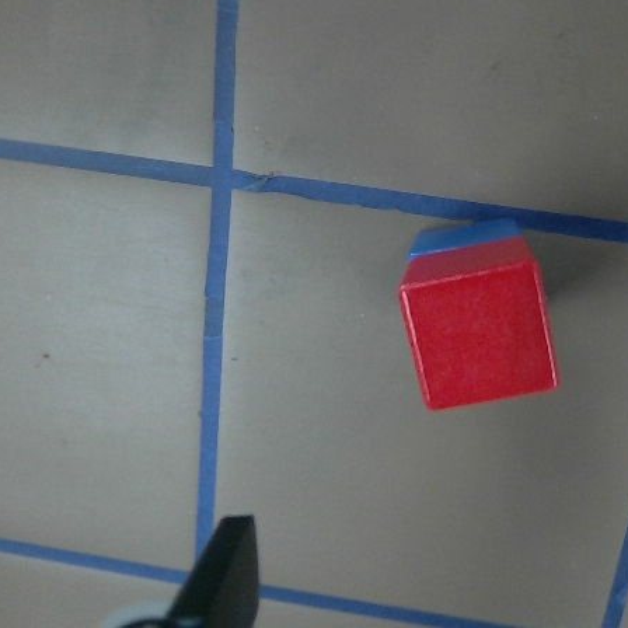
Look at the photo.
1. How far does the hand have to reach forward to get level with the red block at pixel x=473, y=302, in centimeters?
7.2
